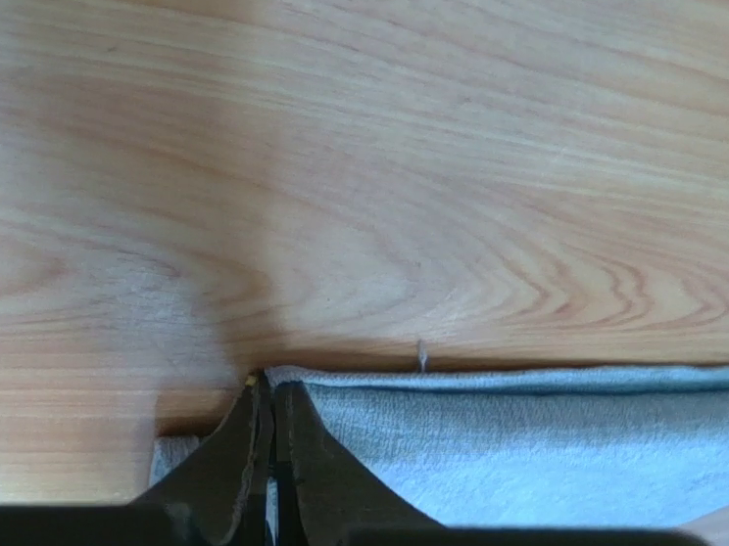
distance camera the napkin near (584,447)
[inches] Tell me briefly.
It's 7.4 inches away.
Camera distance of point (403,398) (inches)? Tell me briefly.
Around 6.4 inches.
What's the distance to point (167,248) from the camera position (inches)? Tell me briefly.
Looks like 4.0 inches.
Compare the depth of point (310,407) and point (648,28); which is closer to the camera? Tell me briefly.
Point (648,28).
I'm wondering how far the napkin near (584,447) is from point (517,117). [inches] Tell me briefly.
About 4.7 inches, straight-line.
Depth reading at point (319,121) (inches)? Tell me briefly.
3.6 inches from the camera.
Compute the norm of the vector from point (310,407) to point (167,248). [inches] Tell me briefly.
Approximately 1.6 inches.
